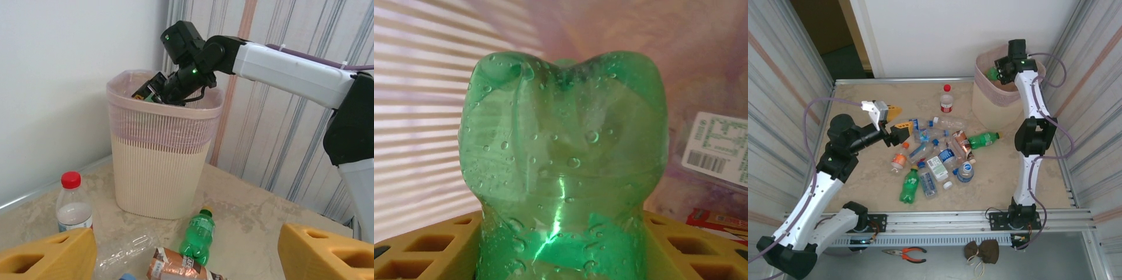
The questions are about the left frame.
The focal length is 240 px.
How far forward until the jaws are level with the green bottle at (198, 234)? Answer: Along where the gripper points, the separation between its tips and the green bottle at (198, 234) is 30.5 cm.
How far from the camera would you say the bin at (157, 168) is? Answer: The camera's distance to the bin at (157, 168) comes out to 53.0 cm.
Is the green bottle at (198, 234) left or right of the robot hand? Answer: Relative to my fingers, the green bottle at (198, 234) is on my right.
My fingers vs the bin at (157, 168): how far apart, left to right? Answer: In the left-right direction, the bin at (157, 168) is displaced from the claw by 5.9 cm to the left.
